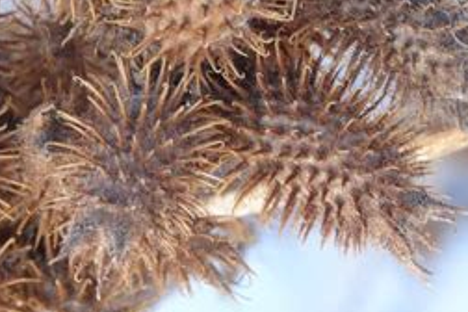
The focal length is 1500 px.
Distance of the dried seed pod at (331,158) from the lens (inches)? approx. 5.9 inches
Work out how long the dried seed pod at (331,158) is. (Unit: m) approx. 0.025 metres
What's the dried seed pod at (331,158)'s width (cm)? approx. 1.6 centimetres
